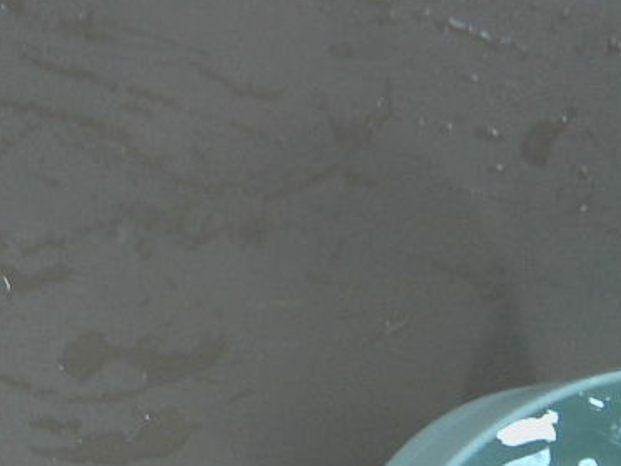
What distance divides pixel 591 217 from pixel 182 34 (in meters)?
0.125

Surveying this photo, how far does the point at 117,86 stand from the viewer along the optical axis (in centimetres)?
20.3

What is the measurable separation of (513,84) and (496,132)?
0.046ft

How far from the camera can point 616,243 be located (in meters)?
0.226

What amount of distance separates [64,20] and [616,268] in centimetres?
16.7

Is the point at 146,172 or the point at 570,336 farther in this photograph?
the point at 570,336

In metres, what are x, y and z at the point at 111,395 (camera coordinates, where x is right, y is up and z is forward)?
(-0.055, -0.045, 0.211)

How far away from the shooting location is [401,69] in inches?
8.40

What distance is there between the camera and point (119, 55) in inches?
7.96

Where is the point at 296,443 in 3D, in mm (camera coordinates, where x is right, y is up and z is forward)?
(-4, -60, 219)

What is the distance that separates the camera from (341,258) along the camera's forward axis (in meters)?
0.215

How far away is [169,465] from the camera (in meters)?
0.214

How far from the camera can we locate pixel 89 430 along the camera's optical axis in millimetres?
211

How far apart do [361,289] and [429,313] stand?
21 mm

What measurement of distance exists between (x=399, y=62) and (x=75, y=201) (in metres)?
0.095

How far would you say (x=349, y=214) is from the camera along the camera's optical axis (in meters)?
0.215

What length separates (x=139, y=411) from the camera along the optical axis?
0.212 meters

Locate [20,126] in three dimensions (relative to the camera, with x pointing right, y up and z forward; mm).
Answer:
(-76, 28, 201)

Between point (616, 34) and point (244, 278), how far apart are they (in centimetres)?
12.4
